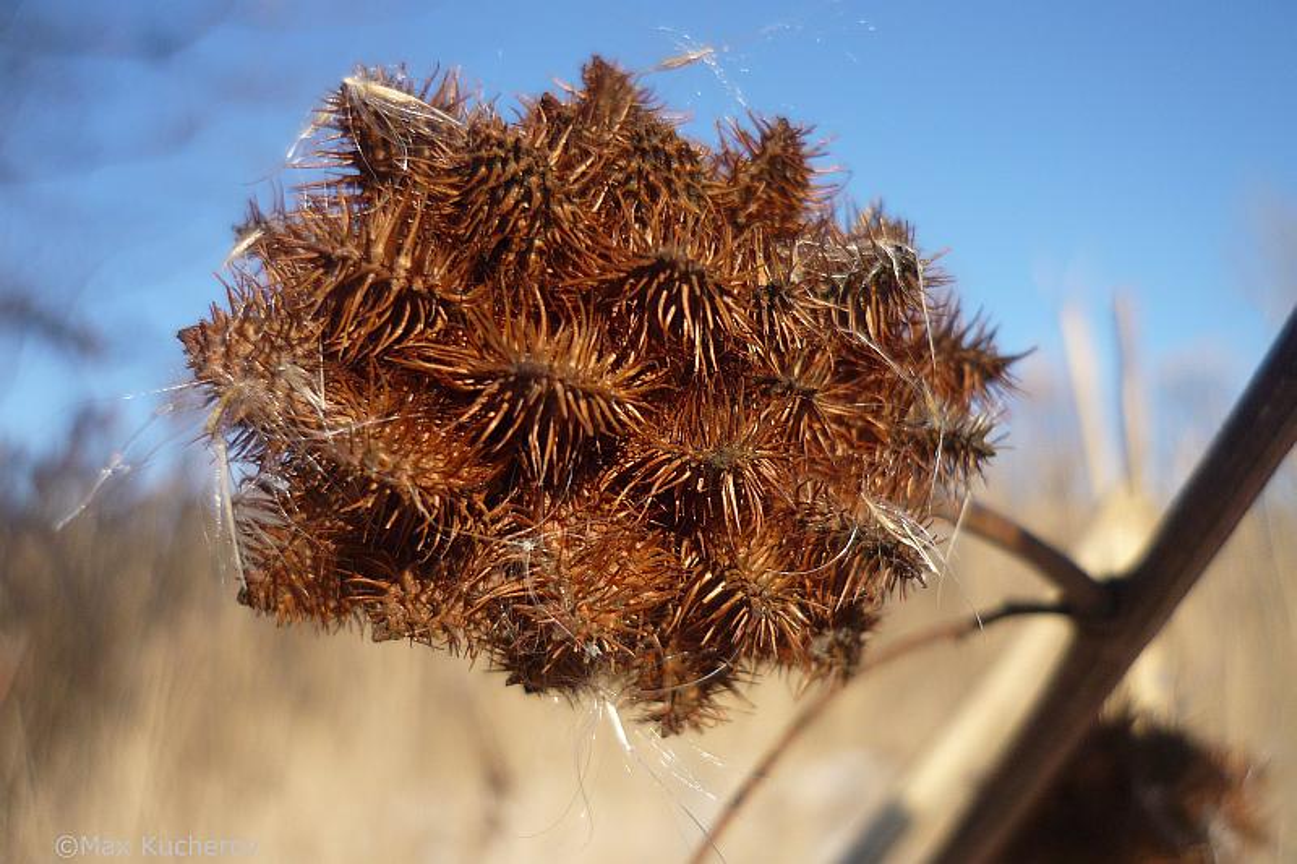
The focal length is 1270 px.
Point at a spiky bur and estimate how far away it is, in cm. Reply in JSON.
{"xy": [589, 396], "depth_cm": 5.2}
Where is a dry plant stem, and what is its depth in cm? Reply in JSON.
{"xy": [1036, 556], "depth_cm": 7.5}
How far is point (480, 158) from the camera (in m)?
0.054
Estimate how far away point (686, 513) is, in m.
0.056
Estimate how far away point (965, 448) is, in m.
0.062
